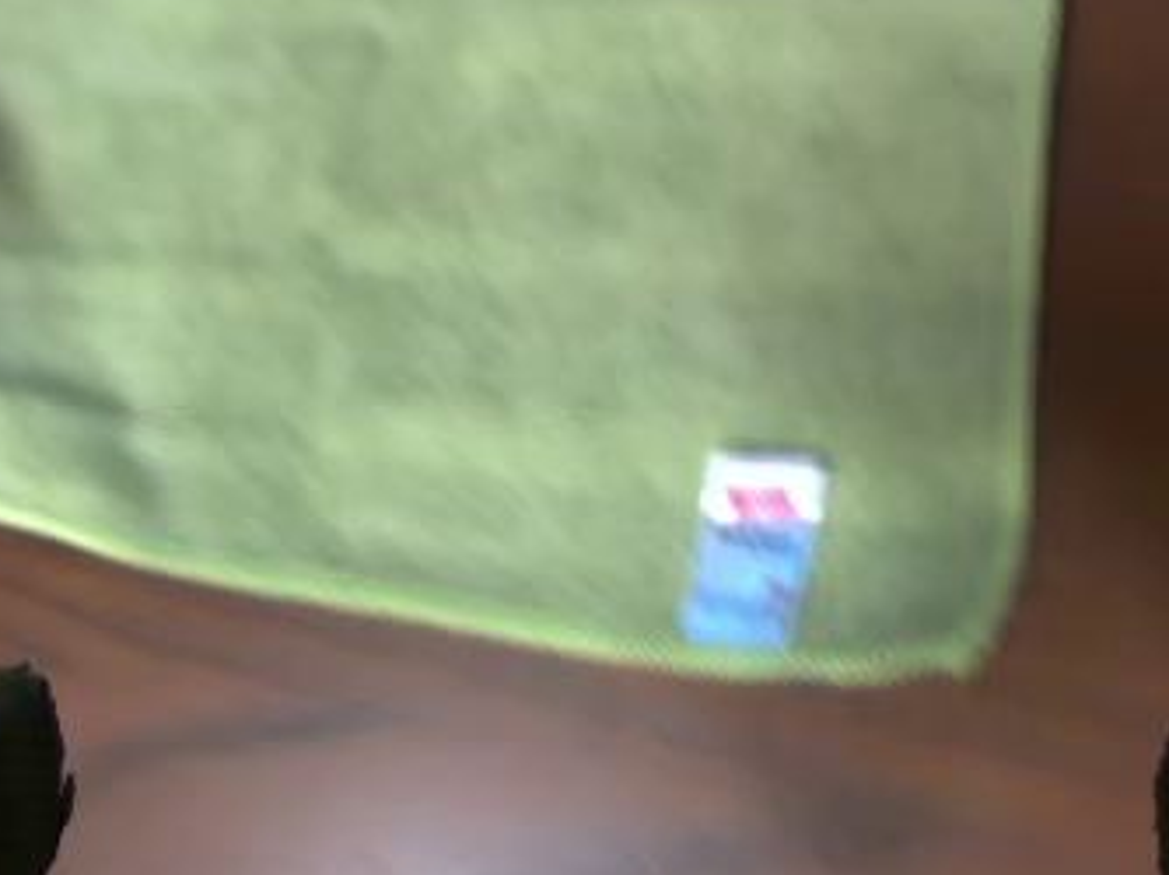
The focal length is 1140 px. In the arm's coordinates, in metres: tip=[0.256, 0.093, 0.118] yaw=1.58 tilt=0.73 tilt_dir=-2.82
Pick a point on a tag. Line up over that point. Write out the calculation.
Tag: at (750, 551)
Going straight down, the gripper lands at: (790, 713)
Gap right in the image: about -0.006 m
Gap up in the image: about 0.030 m
Image right, in the arm's axes = (cos(yaw), sin(yaw)) = (cos(1.58), sin(1.58)) = (-0.009, 1.000)
Image up, in the arm's axes = (-sin(yaw), cos(yaw)) = (-1.000, -0.009)
Move = gap right * image right + gap up * image up = -0.006 * (-0.009, 1.000) + 0.030 * (-1.000, -0.009) = (-0.030, -0.006) m
Target = tip + move = (0.256, 0.093) + (-0.030, -0.006) = (0.226, 0.087) m
Distance to move = sqrt((-0.030)^2 + (-0.006)^2) = 0.031 m
Lined up before moving (within 0.02 m)? 0.031 >= 0.02, so no
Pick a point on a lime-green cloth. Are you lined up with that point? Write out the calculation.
Lime-green cloth: at (418, 152)
Going straight down, the gripper lands at: (790, 713)
Gap right in the image: about -0.079 m
Gap up in the image: about 0.121 m
Image right, in the arm's axes = (cos(yaw), sin(yaw)) = (cos(1.58), sin(1.58)) = (-0.009, 1.000)
Image up, in the arm's axes = (-sin(yaw), cos(yaw)) = (-1.000, -0.009)
Move = gap right * image right + gap up * image up = -0.079 * (-0.009, 1.000) + 0.121 * (-1.000, -0.009) = (-0.120, -0.080) m
Target = tip + move = (0.256, 0.093) + (-0.120, -0.080) = (0.136, 0.013) m
Distance to move = sqrt((-0.120)^2 + (-0.080)^2) = 0.144 m
Lined up (within 0.02 m)? 0.144 >= 0.02, so no
